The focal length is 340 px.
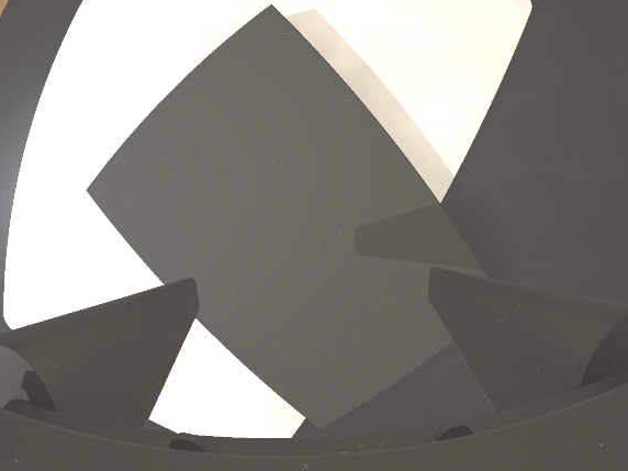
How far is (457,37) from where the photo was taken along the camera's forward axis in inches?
7.25

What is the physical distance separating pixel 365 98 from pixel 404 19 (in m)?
0.06

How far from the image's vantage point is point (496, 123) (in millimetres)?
199

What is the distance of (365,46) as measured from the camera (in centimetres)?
18.7

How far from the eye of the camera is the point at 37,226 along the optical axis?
213 mm

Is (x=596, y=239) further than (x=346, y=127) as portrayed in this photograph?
Yes

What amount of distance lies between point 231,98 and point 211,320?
0.13 m

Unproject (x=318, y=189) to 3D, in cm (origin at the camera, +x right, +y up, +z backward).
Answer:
(0.3, 2.5, -18.3)

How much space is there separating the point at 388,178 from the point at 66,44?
252mm

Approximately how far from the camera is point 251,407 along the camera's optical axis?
24.8 centimetres

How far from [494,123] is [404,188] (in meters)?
0.09

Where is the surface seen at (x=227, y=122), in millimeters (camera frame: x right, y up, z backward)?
(-47, 61, -174)

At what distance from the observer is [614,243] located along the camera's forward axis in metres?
0.22

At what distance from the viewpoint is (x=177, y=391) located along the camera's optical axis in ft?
0.80

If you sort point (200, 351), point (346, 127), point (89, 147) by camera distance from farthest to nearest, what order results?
point (200, 351) > point (89, 147) > point (346, 127)

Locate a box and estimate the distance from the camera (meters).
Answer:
(288, 221), 0.187 meters

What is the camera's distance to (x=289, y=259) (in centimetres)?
19.2

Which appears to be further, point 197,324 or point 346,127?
point 197,324
